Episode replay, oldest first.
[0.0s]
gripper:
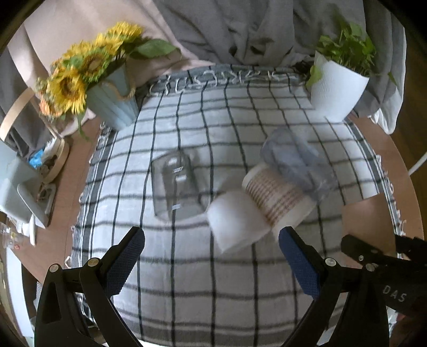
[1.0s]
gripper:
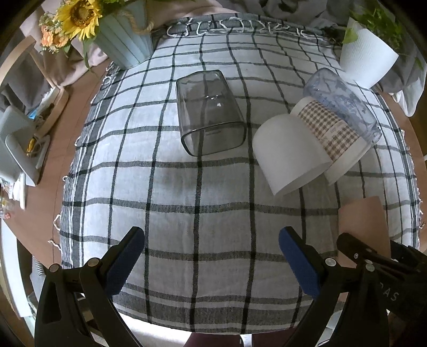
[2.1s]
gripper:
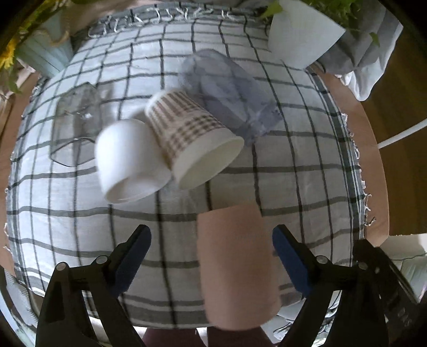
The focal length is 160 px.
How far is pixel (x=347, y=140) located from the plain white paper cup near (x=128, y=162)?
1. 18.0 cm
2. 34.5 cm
2
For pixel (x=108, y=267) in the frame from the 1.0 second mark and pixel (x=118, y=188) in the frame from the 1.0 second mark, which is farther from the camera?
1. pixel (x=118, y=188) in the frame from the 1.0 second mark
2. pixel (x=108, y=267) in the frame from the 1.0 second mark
1
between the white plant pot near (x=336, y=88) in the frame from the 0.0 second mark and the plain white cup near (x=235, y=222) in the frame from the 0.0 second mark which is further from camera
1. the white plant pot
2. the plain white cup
1
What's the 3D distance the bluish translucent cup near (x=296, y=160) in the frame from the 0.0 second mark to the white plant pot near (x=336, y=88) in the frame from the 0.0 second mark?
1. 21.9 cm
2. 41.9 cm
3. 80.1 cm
1
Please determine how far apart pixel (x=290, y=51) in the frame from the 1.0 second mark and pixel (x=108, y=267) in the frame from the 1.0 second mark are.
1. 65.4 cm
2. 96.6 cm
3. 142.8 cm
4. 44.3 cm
4
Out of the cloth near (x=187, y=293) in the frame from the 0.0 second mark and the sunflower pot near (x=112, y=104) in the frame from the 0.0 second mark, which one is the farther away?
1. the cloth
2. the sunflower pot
2
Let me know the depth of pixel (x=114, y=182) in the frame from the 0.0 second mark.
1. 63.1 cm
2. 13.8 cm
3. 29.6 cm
3
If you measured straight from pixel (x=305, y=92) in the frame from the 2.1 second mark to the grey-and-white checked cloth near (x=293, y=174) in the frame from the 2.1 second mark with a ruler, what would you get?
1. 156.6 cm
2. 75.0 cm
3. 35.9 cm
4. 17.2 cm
4
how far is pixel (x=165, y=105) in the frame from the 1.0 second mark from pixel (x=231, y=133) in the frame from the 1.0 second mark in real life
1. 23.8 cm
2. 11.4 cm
2
